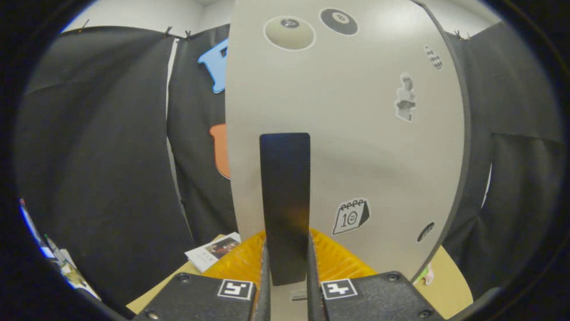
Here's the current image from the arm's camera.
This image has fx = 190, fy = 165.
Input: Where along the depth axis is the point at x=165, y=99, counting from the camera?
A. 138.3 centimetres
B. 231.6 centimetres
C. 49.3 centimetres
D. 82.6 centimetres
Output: D
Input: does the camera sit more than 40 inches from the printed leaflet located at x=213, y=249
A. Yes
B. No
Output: B
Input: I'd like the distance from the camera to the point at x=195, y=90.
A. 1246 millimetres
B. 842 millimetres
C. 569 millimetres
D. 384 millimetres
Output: B
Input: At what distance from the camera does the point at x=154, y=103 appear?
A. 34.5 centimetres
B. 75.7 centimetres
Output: B
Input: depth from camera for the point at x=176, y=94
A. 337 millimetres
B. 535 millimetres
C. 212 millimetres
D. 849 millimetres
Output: D
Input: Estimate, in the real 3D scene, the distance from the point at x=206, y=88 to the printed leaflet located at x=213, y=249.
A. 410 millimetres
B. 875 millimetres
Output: B
